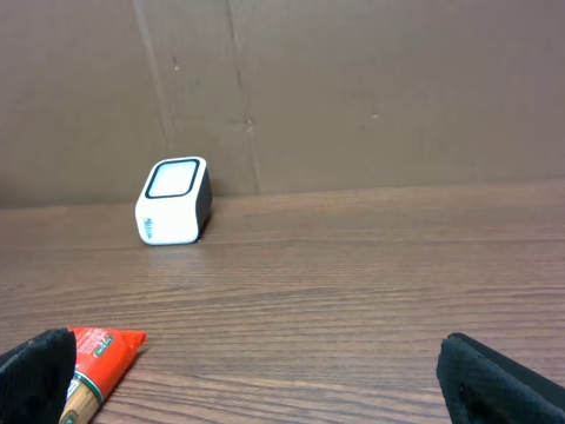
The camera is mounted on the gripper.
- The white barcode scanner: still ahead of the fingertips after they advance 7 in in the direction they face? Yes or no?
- Yes
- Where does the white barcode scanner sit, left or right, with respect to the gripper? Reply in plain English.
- The answer is left.
